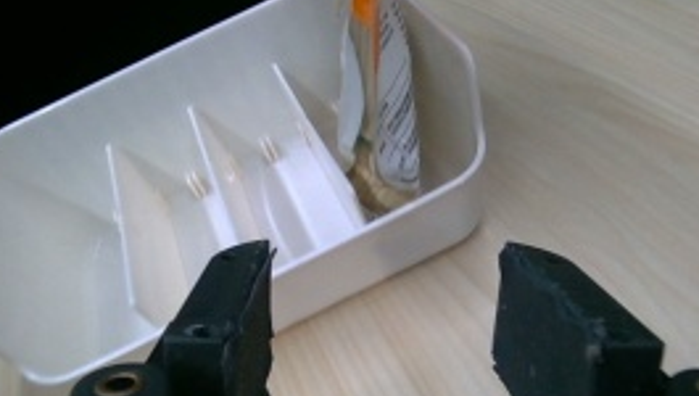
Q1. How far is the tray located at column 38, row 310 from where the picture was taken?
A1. approx. 26.9 cm

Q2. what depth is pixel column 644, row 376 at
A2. approx. 7.0 cm

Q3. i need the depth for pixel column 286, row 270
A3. approx. 23.9 cm

